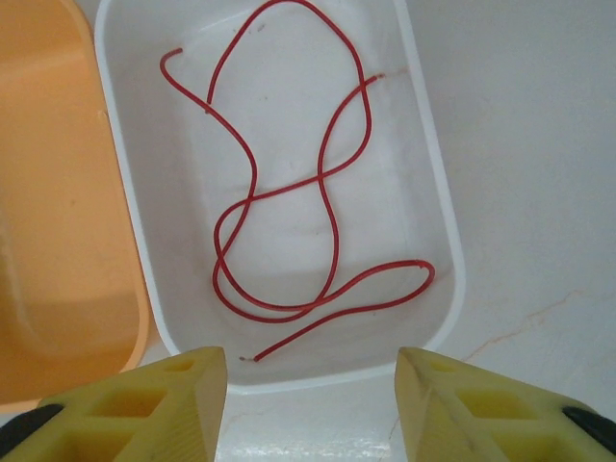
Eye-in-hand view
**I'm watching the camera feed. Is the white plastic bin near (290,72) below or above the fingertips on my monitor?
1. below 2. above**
2

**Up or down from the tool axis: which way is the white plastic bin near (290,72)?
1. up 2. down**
1

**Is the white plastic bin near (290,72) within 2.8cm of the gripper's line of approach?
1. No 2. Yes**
1

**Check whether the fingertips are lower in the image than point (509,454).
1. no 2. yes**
1

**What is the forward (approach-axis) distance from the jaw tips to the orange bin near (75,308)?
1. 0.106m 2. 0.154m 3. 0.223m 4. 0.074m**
2

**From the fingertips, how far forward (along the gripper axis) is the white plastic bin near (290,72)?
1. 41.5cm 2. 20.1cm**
2

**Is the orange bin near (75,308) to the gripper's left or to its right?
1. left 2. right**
1

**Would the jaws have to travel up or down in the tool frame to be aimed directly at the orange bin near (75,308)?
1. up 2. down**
2

